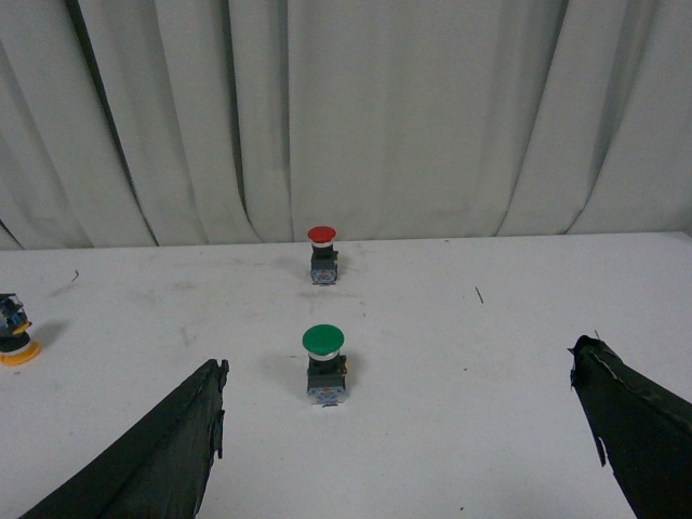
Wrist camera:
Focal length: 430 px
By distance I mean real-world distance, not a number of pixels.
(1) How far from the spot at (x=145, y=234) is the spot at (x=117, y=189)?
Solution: 8.7 centimetres
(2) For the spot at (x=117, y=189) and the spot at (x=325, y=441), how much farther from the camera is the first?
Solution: 25.7 centimetres
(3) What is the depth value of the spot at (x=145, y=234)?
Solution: 70.6 centimetres
